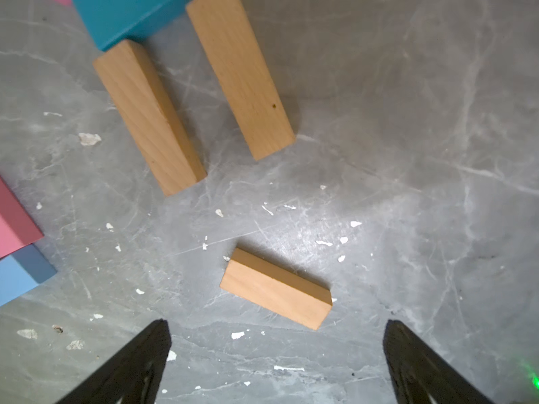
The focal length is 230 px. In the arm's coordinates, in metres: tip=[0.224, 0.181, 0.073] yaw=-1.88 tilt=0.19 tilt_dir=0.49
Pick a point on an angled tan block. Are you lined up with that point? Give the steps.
Angled tan block: pixel (254, 279)
Spot straight below the gripper: (285, 247)
Offset right in the picture: about -0.019 m
Offset up in the picture: about -0.017 m
Picture right, in the arm's axes = (cos(yaw), sin(yaw)) = (cos(-1.88), sin(-1.88)) = (-0.304, -0.953)
Picture up, in the arm's axes = (-sin(yaw), cos(yaw)) = (0.953, -0.304)
Move = offset right * picture right + offset up * picture up = -0.019 * (-0.304, -0.953) + (-0.017) * (0.953, -0.304) = (-0.010, 0.023) m
Target = tip + move = (0.224, 0.181) + (-0.010, 0.023) = (0.214, 0.204) m
Length of the move = sqrt((-0.010)^2 + 0.023^2) = 0.025 m
Lined up (within 0.02 m)? 0.025 >= 0.02, so no
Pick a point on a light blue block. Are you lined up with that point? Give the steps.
Light blue block: pixel (23, 270)
Spot straight below the gripper: (285, 247)
Offset right in the picture: about -0.198 m
Offset up in the picture: about -0.024 m
Picture right, in the arm's axes = (cos(yaw), sin(yaw)) = (cos(-1.88), sin(-1.88)) = (-0.304, -0.953)
Picture up, in the arm's axes = (-sin(yaw), cos(yaw)) = (0.953, -0.304)
Move = offset right * picture right + offset up * picture up = -0.198 * (-0.304, -0.953) + (-0.024) * (0.953, -0.304) = (0.037, 0.196) m
Target = tip + move = (0.224, 0.181) + (0.037, 0.196) = (0.261, 0.377) m
Length of the move = sqrt(0.037^2 + 0.196^2) = 0.199 m
Lined up (within 0.02 m)? 0.199 >= 0.02, so no
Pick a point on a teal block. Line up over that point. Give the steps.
Teal block: pixel (115, 20)
Spot straight below the gripper: (285, 247)
Offset right in the picture: about -0.087 m
Offset up in the picture: about 0.121 m
Picture right, in the arm's axes = (cos(yaw), sin(yaw)) = (cos(-1.88), sin(-1.88)) = (-0.304, -0.953)
Picture up, in the arm's axes = (-sin(yaw), cos(yaw)) = (0.953, -0.304)
Move = offset right * picture right + offset up * picture up = -0.087 * (-0.304, -0.953) + 0.121 * (0.953, -0.304) = (0.142, 0.046) m
Target = tip + move = (0.224, 0.181) + (0.142, 0.046) = (0.366, 0.227) m
Length of the move = sqrt(0.142^2 + 0.046^2) = 0.149 m
Lined up to begin with (within 0.02 m)? 0.149 >= 0.02, so no
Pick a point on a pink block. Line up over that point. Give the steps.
Pink block: pixel (14, 234)
Spot straight below the gripper: (285, 247)
Offset right in the picture: about -0.195 m
Offset up in the picture: about 0.004 m
Picture right, in the arm's axes = (cos(yaw), sin(yaw)) = (cos(-1.88), sin(-1.88)) = (-0.304, -0.953)
Picture up, in the arm's axes = (-sin(yaw), cos(yaw)) = (0.953, -0.304)
Move = offset right * picture right + offset up * picture up = -0.195 * (-0.304, -0.953) + 0.004 * (0.953, -0.304) = (0.063, 0.185) m
Target = tip + move = (0.224, 0.181) + (0.063, 0.185) = (0.287, 0.366) m
Length of the move = sqrt(0.063^2 + 0.185^2) = 0.195 m
Lined up to begin with (within 0.02 m)? 0.195 >= 0.02, so no
